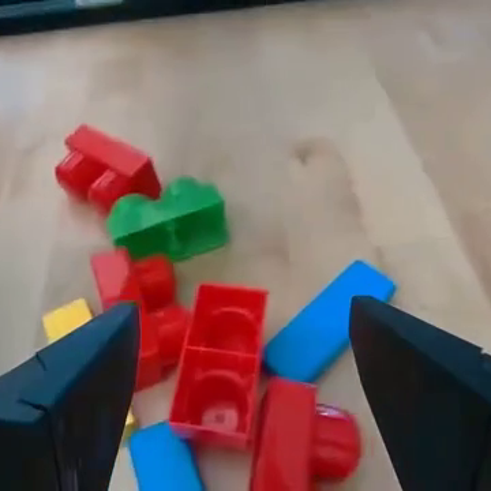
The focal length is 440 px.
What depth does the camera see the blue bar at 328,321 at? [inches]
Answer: 8.2 inches.
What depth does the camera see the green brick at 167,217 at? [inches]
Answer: 9.2 inches.
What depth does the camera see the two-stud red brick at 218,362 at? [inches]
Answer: 7.1 inches.
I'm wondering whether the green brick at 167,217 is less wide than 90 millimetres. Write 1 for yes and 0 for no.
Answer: 1
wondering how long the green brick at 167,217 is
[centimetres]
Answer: 6.3 centimetres.
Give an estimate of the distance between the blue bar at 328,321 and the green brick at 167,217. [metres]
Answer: 0.097 metres.
